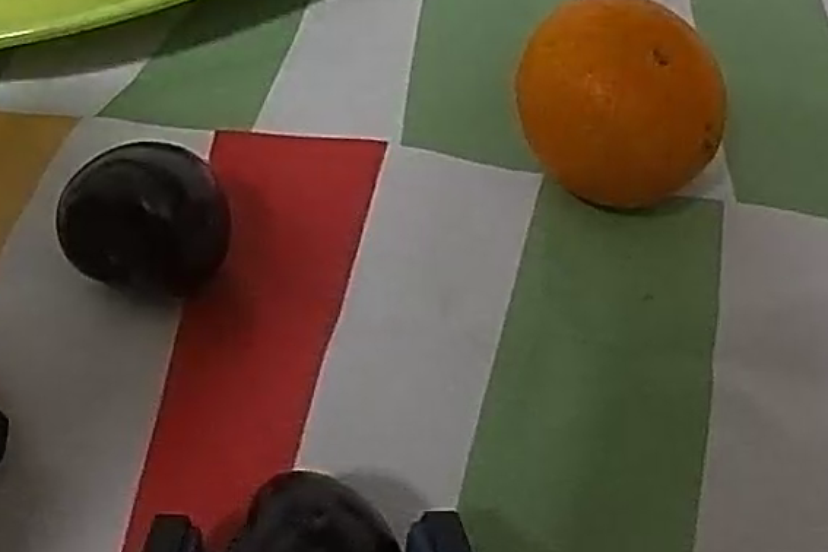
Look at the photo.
- If you scatter-plot the objects' pixel coordinates on matplotlib's default y-up axes without inverting them, which of the dark plum or the orange @ 619,101 is plotted higher?
= the dark plum
- Going left to right through the image, is the orange @ 619,101 the first of the orange @ 619,101 and the dark plum you would count?
= no
- To tow the dark plum further from the centre of the photo, which side of it should the rope be tied to, left or right?
= left
- If you crop this photo a little at a time from the bottom edge, which of the orange @ 619,101 or the dark plum gets cut off first?
= the dark plum
